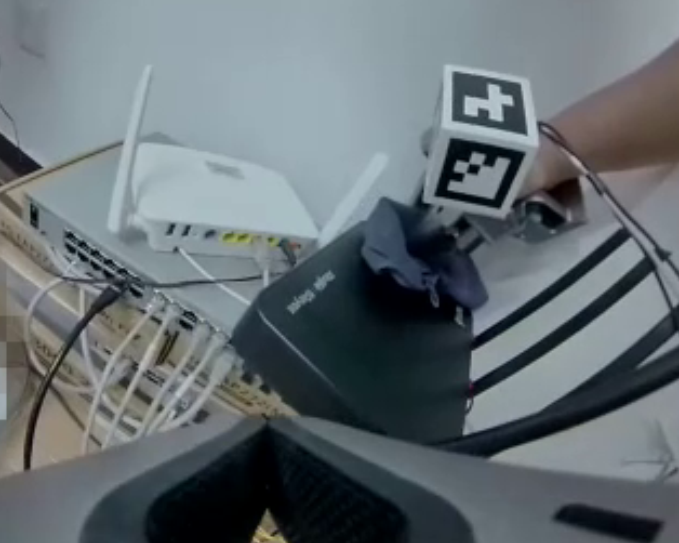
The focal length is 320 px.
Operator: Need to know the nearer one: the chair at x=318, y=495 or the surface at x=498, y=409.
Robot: Not visible.
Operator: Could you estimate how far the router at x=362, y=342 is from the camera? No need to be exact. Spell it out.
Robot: Nine inches.
